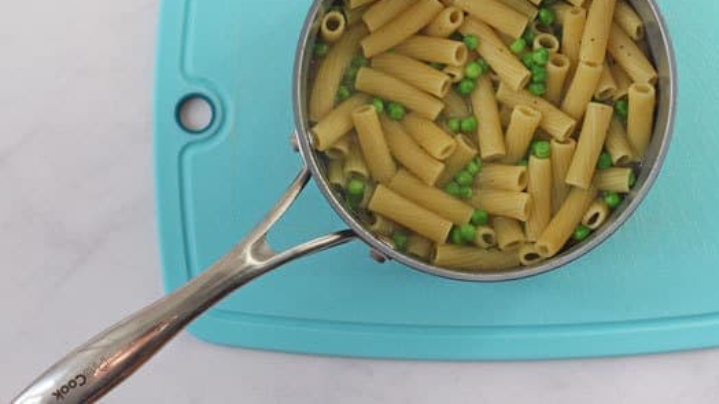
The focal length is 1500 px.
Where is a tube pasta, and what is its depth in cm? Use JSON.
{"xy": [332, 73], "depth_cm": 81.3}
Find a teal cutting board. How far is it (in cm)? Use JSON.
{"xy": [406, 309], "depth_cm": 86.4}
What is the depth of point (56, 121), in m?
0.883
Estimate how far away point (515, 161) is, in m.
0.823
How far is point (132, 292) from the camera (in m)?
0.878
